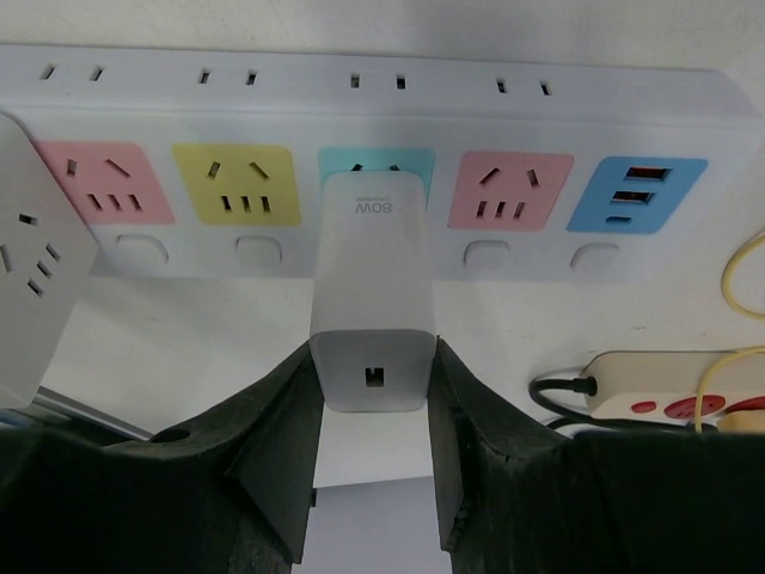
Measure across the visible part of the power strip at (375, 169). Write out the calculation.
Actual span ≈ 20.5 cm
Edges: (44, 159), (729, 181)
Span in pixels = sqrt((729 - 44)^2 + (181 - 159)^2) = 685 px
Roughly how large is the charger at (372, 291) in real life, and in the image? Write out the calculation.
Actual span ≈ 7.1 cm
Edges: (372, 171), (372, 410)
Span in pixels = 410 - 171 = 239 px
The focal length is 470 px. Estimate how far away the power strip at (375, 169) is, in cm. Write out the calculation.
Depth = focal length * actual span / span in pixels = 470 * 20.5 / 685 = 14.1 cm
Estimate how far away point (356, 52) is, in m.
0.141
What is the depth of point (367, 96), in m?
0.128
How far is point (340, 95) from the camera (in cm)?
12.7
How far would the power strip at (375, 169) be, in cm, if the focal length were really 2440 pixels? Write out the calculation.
Depth = focal length * actual span / span in pixels = 2440 * 20.5 / 685 = 73.0 cm
